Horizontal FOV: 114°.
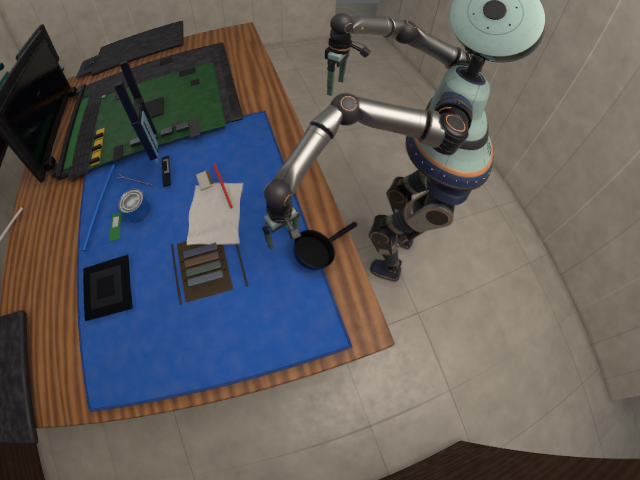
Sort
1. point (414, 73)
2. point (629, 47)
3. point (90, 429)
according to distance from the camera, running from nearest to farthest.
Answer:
point (629, 47)
point (90, 429)
point (414, 73)

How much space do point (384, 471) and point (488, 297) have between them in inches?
48.61

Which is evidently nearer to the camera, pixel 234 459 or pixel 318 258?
pixel 318 258

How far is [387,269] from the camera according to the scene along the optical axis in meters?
1.804

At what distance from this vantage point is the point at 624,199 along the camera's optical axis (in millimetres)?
1290

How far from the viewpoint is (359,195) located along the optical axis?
217.0cm

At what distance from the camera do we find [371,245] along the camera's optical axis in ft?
6.551

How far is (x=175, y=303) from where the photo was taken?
1.007 m

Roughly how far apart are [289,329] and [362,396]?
865 mm

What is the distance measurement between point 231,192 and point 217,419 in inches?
46.65

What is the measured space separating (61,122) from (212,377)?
1.809 m

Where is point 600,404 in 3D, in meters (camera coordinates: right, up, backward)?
(2.039, -1.196, -1.485)

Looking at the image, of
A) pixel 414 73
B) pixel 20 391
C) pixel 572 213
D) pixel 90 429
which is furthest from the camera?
pixel 414 73

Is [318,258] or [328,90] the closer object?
[328,90]

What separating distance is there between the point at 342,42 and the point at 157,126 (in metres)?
1.019

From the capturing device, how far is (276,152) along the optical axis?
133.1cm

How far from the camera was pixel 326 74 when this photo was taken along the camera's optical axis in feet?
9.294

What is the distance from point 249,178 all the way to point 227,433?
4.256 feet

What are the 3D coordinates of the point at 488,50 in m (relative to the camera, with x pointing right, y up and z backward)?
(0.448, 0.504, -0.671)

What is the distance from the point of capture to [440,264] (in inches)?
77.07

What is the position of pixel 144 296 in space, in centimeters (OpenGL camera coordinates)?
(-61.9, -19.9, -100.9)

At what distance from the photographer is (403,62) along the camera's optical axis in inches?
119.96

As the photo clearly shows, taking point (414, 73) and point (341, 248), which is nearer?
point (341, 248)
